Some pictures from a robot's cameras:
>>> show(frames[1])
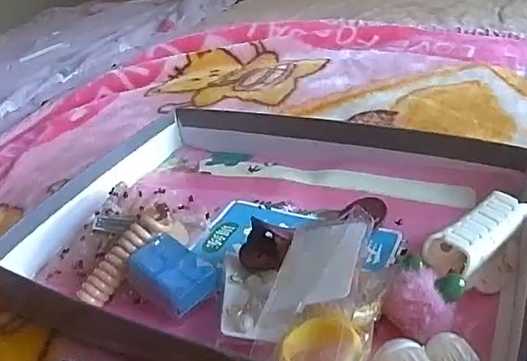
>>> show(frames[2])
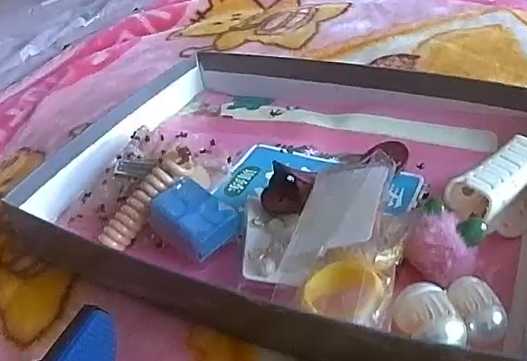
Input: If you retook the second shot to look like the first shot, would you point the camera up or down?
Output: up
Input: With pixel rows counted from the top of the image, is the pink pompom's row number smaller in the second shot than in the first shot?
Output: yes
